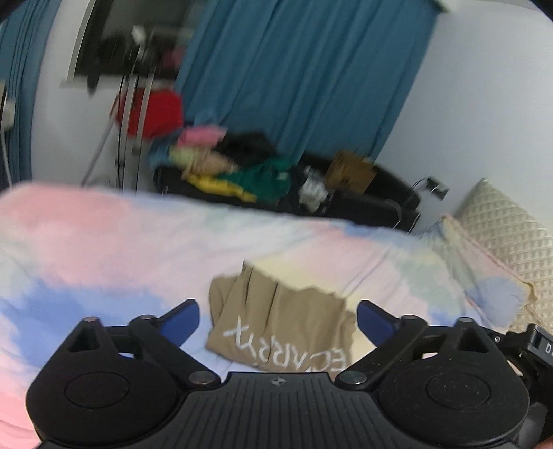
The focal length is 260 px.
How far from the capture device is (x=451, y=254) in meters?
0.999

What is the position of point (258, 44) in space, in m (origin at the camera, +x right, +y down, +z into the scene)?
(-0.126, -1.169, 1.198)

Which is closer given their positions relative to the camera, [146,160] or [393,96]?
[146,160]

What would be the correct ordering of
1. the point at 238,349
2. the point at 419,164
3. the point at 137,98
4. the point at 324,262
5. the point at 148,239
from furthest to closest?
1. the point at 419,164
2. the point at 137,98
3. the point at 324,262
4. the point at 148,239
5. the point at 238,349

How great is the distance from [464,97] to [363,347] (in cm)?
169.5

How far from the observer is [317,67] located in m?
1.401

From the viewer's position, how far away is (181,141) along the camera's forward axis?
125.0 centimetres

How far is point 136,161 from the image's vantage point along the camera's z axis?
1.125 m

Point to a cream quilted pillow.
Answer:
[501,235]

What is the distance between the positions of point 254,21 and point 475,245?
1.730 m

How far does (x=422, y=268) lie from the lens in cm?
82.8

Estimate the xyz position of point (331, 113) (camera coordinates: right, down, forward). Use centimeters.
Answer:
(37.1, -90.1, 163.5)

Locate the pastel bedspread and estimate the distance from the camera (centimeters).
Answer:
[104, 242], 44.2 centimeters

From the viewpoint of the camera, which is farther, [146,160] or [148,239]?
[146,160]

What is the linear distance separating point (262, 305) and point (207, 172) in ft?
3.085

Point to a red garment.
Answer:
(156, 111)

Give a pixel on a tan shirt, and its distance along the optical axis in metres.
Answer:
(280, 321), 0.417 metres

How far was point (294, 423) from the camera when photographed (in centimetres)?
4.6

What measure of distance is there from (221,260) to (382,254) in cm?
54.1

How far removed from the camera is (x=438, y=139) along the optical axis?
4.559ft

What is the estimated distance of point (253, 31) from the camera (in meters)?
1.137
